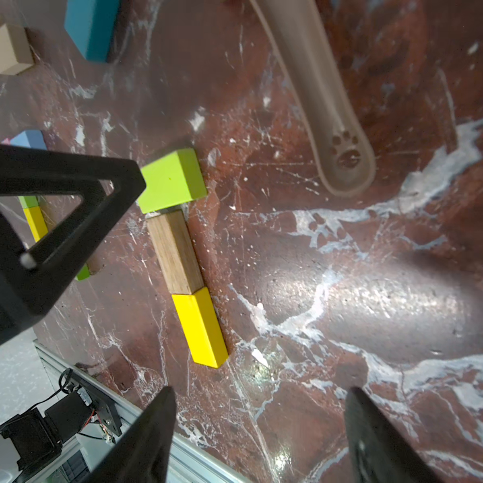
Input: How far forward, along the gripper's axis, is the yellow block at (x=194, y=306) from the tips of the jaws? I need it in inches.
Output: 4.1 in
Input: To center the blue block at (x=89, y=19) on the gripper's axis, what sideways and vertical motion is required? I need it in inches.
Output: 4.5 in to the left, 5.2 in up
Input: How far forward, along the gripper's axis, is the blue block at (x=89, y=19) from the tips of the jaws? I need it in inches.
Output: 6.2 in
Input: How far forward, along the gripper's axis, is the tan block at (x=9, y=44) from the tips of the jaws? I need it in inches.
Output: 9.3 in
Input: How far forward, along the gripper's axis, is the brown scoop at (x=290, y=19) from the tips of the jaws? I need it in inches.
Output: 2.6 in
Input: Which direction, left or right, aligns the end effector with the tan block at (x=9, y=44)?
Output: left
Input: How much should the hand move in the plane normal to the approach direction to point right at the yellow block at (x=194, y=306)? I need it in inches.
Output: 2.0 in to the left, 1.8 in down
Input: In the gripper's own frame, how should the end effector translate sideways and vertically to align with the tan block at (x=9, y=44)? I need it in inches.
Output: 9.2 in to the left, 5.1 in up
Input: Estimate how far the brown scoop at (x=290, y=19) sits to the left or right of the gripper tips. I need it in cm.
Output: 1.1 cm to the right
